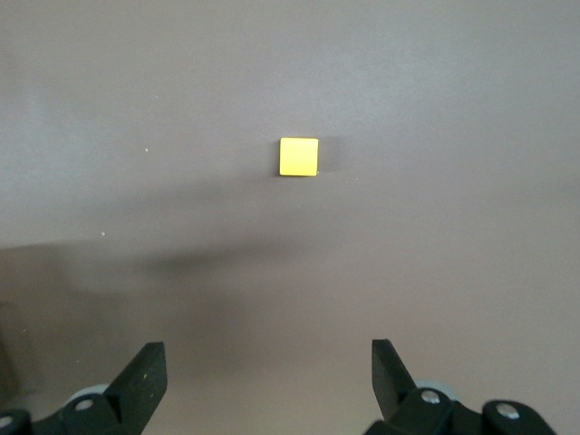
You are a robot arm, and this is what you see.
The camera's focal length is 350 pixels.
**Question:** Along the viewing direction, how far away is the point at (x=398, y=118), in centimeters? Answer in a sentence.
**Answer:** From the viewpoint of this photo, the point at (x=398, y=118) is 50.5 cm away.

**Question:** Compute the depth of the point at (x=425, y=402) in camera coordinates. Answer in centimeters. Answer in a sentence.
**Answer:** The camera is separated from the point at (x=425, y=402) by 10.2 cm.

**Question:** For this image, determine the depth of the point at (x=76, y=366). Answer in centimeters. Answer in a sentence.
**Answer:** From where the picture was taken, the point at (x=76, y=366) is about 60.3 cm away.

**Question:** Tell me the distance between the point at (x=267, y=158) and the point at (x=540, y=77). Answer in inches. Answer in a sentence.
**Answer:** As the crow flies, the point at (x=267, y=158) to the point at (x=540, y=77) is 15.8 in.

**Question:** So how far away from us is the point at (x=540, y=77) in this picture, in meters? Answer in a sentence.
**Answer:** Relative to the camera, the point at (x=540, y=77) sits at a depth of 0.489 m.

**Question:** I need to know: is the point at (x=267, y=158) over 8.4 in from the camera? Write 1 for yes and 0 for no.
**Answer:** 1

